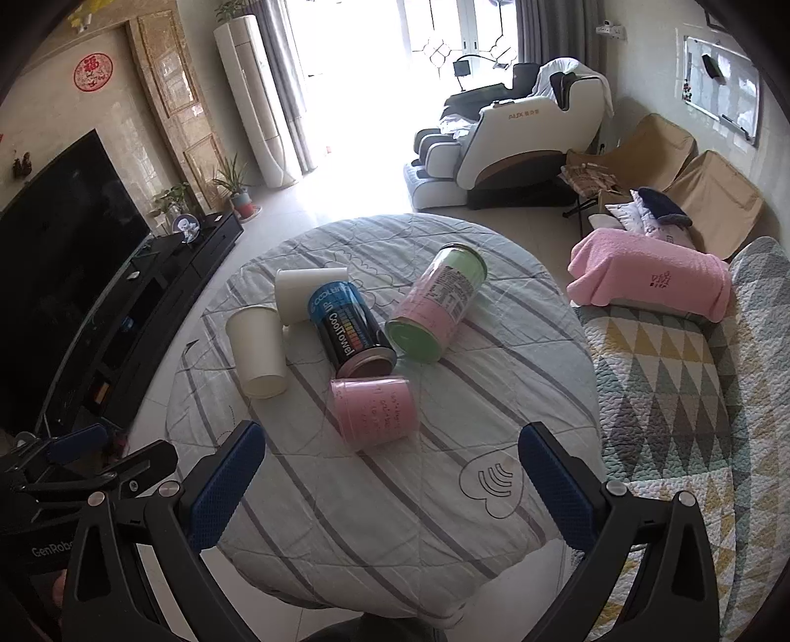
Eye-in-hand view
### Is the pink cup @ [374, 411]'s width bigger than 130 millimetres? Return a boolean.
False

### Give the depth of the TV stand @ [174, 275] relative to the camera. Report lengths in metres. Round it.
1.43

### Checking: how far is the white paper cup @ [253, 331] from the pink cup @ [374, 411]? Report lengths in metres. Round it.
0.17

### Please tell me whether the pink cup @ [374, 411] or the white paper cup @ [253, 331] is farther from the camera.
white paper cup

